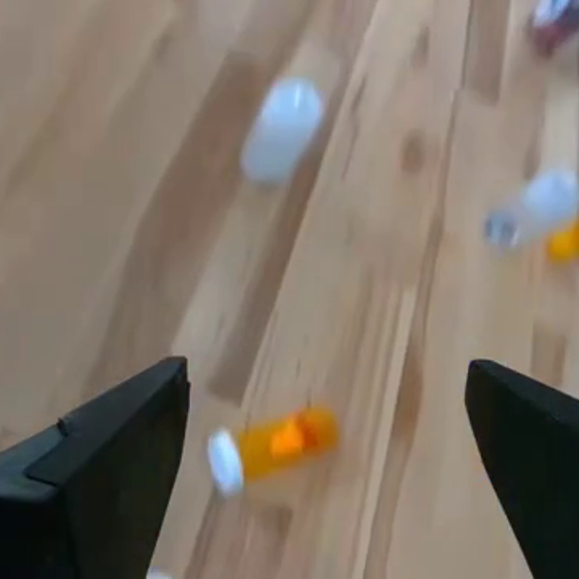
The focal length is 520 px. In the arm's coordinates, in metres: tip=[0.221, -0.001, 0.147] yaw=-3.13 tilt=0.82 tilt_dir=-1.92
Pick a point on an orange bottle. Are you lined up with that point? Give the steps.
Orange bottle: at (264, 449)
Where the gripper would land if lowered vertically: (192, 461)
Error right in the picture ~ 0.035 m
Error up in the picture ~ 0.007 m
Picture right, in the arm's axes = (cos(yaw), sin(yaw)) = (cos(-3.13), sin(-3.13)) = (-1.000, -0.012)
Picture up, in the arm's axes = (-sin(yaw), cos(yaw)) = (0.012, -1.000)
Move = error right * picture right + error up * picture up = 0.035 * (-1.000, -0.012) + 0.007 * (0.012, -1.000) = (-0.035, -0.007) m
Goal = tip + move = (0.221, -0.001) + (-0.035, -0.007) = (0.186, -0.008) m
Distance to move = sqrt((-0.035)**2 + (-0.007)**2) = 0.036 m
Lined up (within 0.02 m)? 0.036 >= 0.02, so no
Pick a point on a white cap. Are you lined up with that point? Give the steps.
White cap: at (225, 459)
Where the gripper would land if lowered vertically: (192, 461)
Error right in the picture ~ 0.011 m
Error up in the picture ~ -0.001 m
Picture right, in the arm's axes = (cos(yaw), sin(yaw)) = (cos(-3.13), sin(-3.13)) = (-1.000, -0.012)
Picture up, in the arm's axes = (-sin(yaw), cos(yaw)) = (0.012, -1.000)
Move = error right * picture right + error up * picture up = 0.011 * (-1.000, -0.012) + (-0.001) * (0.012, -1.000) = (-0.011, 0.001) m
Goal = tip + move = (0.221, -0.001) + (-0.011, 0.001) = (0.210, 0.000) m
Distance to move = sqrt((-0.011)**2 + 0.001**2) = 0.011 m
Lined up (within 0.02 m)? 0.011 < 0.02, so yes
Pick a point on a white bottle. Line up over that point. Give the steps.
White bottle: at (285, 126)
Where the gripper would land if lowered vertically: (192, 461)
Error right in the picture ~ 0.029 m
Error up in the picture ~ 0.173 m
Picture right, in the arm's axes = (cos(yaw), sin(yaw)) = (cos(-3.13), sin(-3.13)) = (-1.000, -0.012)
Picture up, in the arm's axes = (-sin(yaw), cos(yaw)) = (0.012, -1.000)
Move = error right * picture right + error up * picture up = 0.029 * (-1.000, -0.012) + 0.173 * (0.012, -1.000) = (-0.027, -0.173) m
Goal = tip + move = (0.221, -0.001) + (-0.027, -0.173) = (0.194, -0.174) m
Distance to move = sqrt((-0.027)**2 + (-0.173)**2) = 0.175 m
Lined up already (within 0.02 m)? 0.175 >= 0.02, so no
